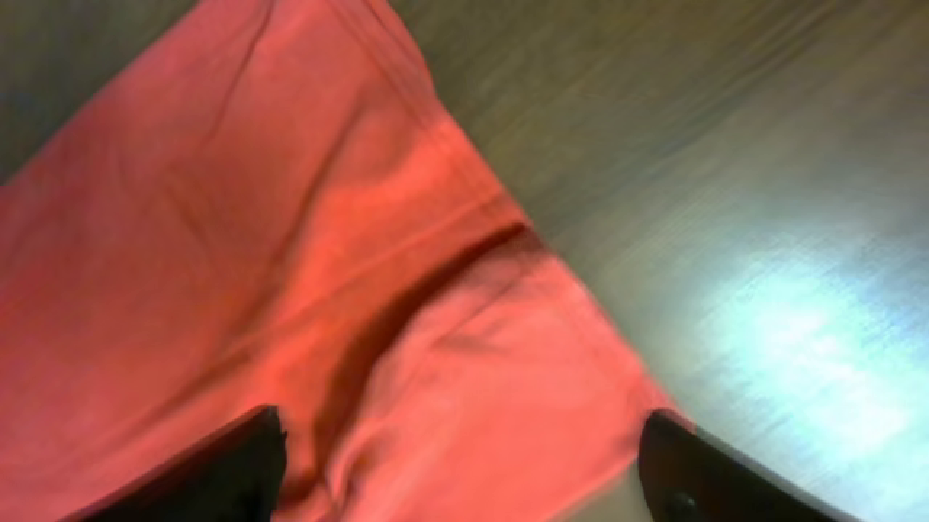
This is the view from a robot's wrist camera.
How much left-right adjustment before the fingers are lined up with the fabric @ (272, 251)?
10.5 centimetres left
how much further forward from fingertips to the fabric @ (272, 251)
16.5 centimetres
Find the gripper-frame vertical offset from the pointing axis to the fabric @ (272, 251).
3.3 centimetres down
